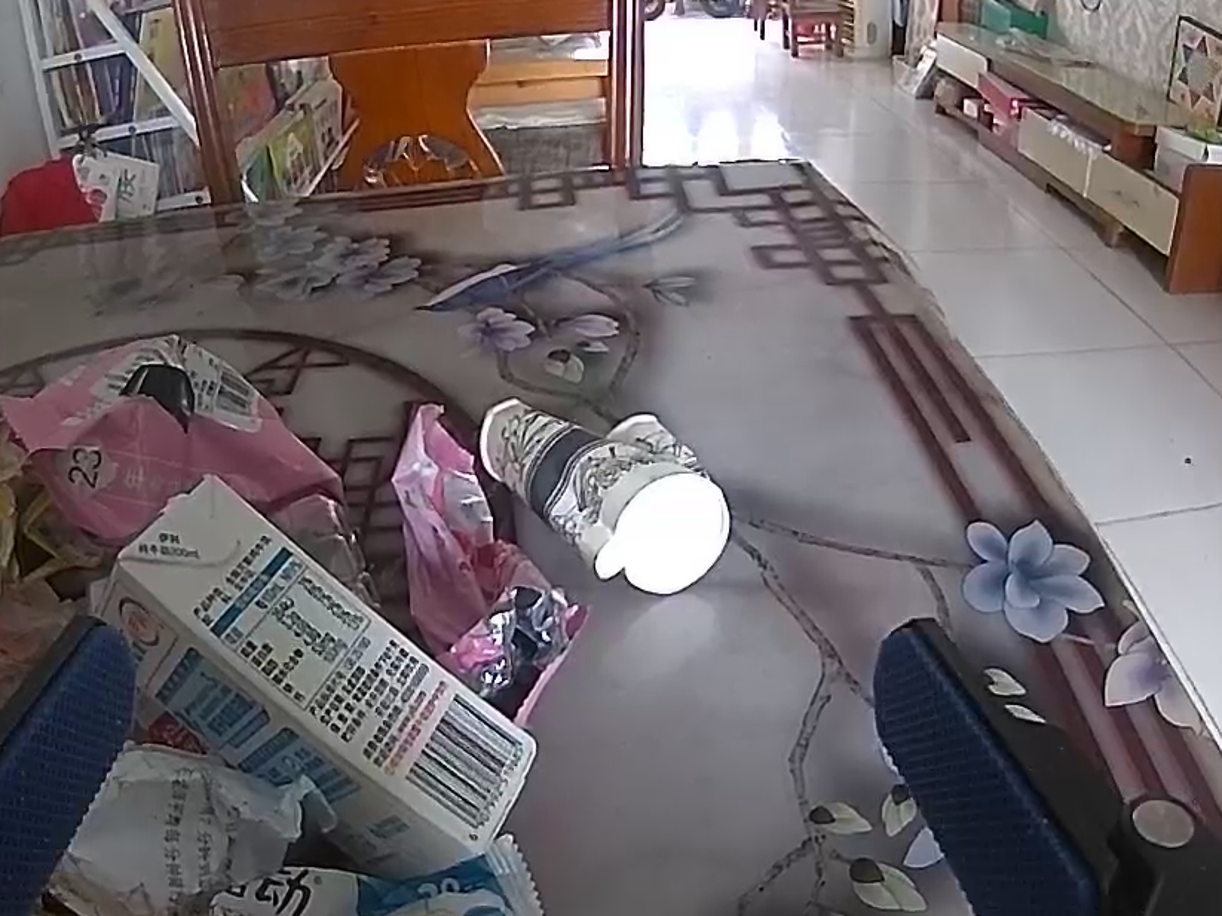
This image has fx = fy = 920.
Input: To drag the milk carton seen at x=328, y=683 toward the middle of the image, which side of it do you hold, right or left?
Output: right
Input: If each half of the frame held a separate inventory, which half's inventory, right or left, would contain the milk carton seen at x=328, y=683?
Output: left
